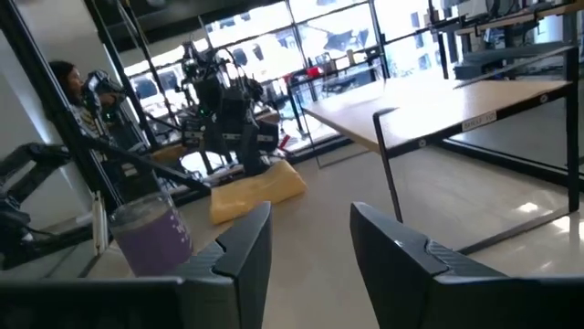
Distance from the fingertips to the cup at (x=147, y=225): 0.408 metres.
